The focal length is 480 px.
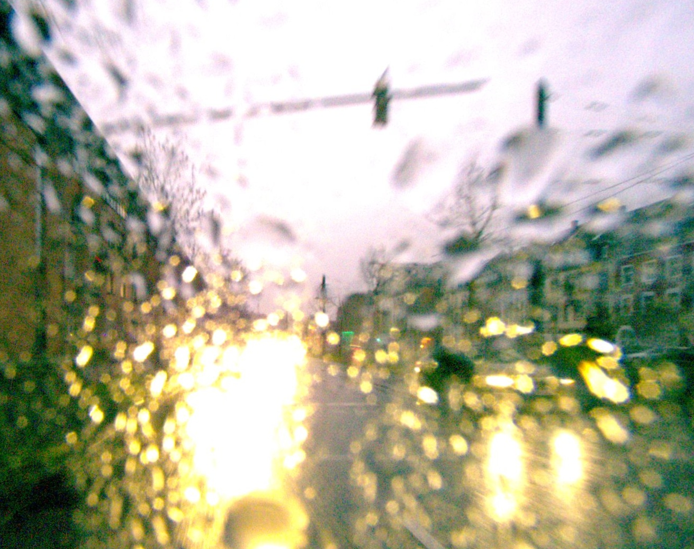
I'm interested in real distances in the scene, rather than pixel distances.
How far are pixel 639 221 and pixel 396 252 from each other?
1624 inches

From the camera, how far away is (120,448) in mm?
6793

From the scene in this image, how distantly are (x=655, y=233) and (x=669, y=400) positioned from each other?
53255 millimetres

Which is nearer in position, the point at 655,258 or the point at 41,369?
the point at 41,369

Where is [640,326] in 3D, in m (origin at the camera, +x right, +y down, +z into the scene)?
(28.69, 5.99, 59.17)

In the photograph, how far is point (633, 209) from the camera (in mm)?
71412

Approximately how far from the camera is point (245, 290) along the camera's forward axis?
4345 cm

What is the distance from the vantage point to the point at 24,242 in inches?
745

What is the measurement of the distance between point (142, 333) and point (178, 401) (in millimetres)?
31756

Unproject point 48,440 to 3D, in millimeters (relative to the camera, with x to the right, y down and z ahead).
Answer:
(-4716, 2575, 6519)

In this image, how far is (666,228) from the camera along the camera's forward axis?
192ft

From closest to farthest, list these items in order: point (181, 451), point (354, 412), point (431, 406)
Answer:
point (181, 451), point (354, 412), point (431, 406)

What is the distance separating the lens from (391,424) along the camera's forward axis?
29.9 ft

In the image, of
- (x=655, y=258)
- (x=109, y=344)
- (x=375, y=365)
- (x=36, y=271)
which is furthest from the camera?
(x=655, y=258)

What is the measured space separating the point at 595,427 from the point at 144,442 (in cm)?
780

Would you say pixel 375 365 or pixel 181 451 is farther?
pixel 375 365

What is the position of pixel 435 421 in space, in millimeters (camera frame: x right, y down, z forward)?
(1582, 2815, 9628)

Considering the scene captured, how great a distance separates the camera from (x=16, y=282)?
17.9m

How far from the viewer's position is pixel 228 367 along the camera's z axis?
17258mm

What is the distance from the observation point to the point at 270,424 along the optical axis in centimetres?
877

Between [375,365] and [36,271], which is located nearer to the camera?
[36,271]

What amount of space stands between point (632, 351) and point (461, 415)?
121 feet

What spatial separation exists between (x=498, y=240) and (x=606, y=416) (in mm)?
10195
